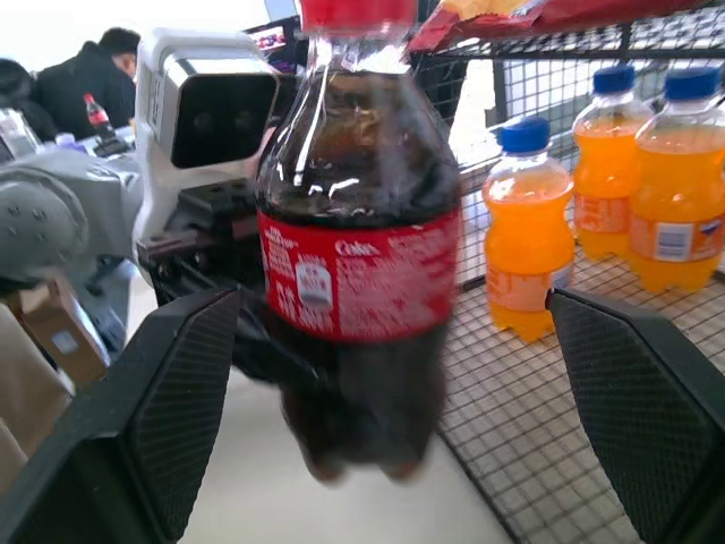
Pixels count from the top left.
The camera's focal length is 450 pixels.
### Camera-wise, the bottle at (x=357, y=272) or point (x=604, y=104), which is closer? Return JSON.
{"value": "bottle at (x=357, y=272)"}

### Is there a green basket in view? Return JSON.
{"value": false}

